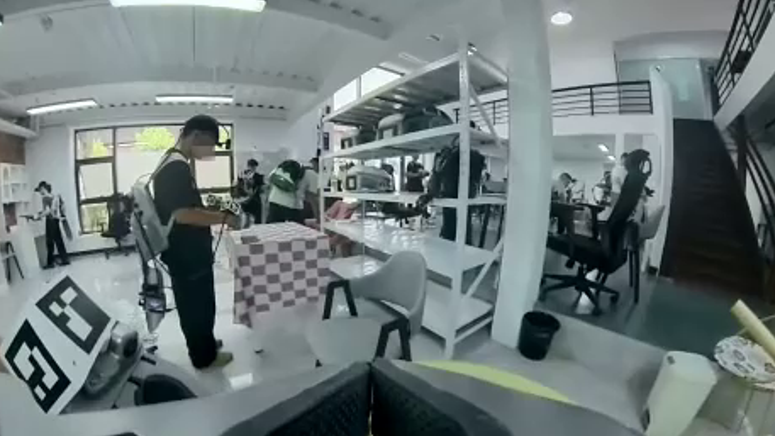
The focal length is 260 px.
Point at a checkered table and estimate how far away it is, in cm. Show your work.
Location: (282, 265)
Opposite edges: (232, 277), (329, 268)
Size in pixels = √((329 − 232)² + (277 − 268)²) = 97 px
Actual size ≈ 63.8 cm
Distance = focal length × actual size / size in pixels = 260 × 63.8 / 97 = 171.0 cm
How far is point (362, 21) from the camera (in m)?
2.170
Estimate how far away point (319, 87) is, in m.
3.813
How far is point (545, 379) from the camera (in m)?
1.293
